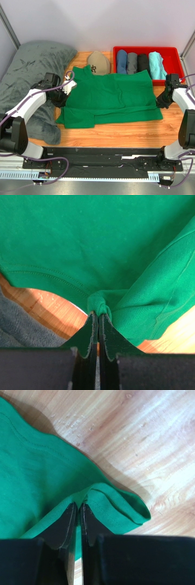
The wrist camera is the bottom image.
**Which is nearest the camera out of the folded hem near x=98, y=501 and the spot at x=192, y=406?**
the spot at x=192, y=406

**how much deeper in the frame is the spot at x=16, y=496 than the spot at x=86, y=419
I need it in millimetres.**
50 mm

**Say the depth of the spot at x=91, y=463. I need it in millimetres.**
175 mm

